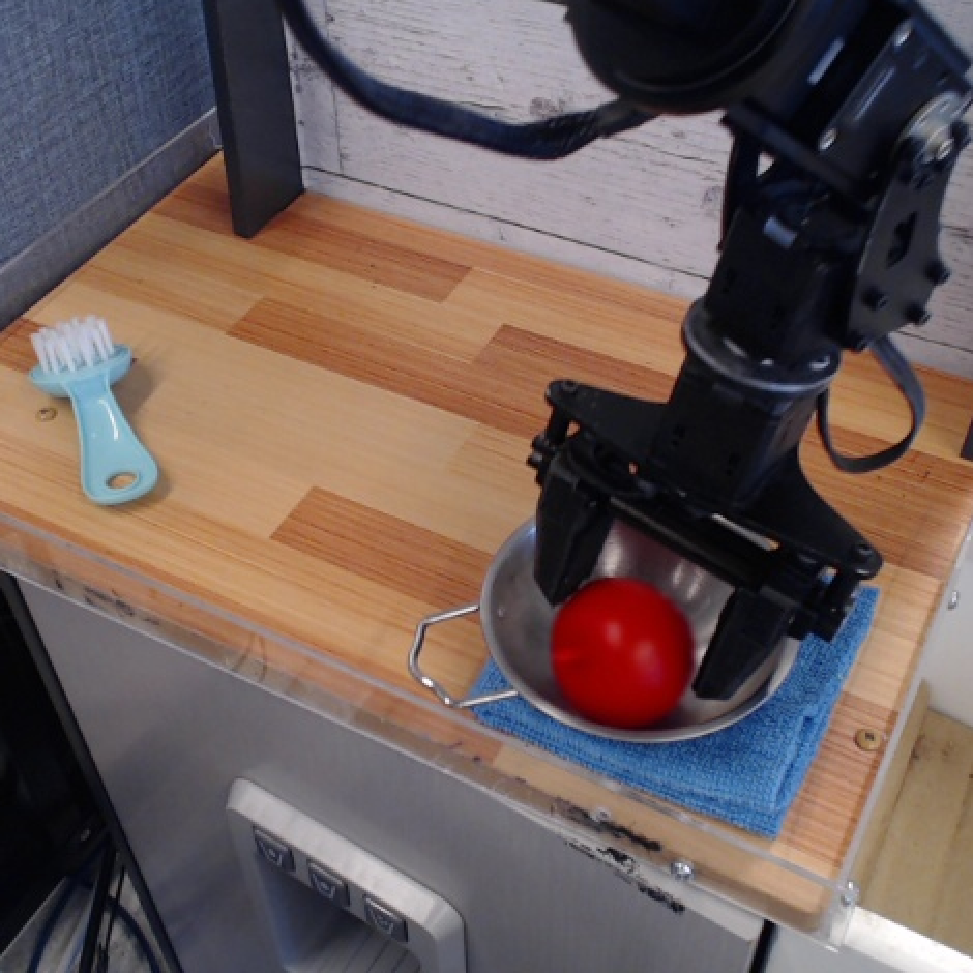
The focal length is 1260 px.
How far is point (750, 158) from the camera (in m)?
0.30
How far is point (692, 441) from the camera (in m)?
0.33
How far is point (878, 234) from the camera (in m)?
0.27
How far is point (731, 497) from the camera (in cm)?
33.1
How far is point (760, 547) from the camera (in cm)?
35.2
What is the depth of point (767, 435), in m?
0.32
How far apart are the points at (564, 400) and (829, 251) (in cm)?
9.6
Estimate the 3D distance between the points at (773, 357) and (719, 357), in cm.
1.3
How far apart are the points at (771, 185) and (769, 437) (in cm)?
6.2
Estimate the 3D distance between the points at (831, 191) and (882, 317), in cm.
3.4
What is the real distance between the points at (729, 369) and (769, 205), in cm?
3.9
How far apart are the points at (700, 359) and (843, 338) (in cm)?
3.4
